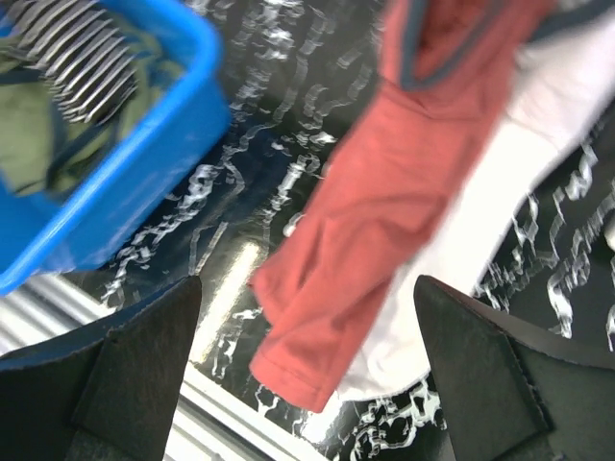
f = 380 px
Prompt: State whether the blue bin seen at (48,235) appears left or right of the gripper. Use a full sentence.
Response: To reach the blue bin, the hand has to go left.

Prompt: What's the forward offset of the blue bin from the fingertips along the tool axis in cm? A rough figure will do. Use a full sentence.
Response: Along where the gripper points, the separation between its tips and the blue bin is 12 cm.

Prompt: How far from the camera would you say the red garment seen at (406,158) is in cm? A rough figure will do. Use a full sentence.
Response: The distance from the camera to the red garment seen at (406,158) is 34 cm.

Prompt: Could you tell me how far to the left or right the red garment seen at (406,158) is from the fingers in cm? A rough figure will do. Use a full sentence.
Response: The arm's lateral step to align the jaws with the red garment seen at (406,158) is 9 cm to the right.

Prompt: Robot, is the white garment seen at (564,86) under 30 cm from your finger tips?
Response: yep

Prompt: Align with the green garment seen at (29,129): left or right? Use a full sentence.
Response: The green garment seen at (29,129) is positioned to the gripper's left.

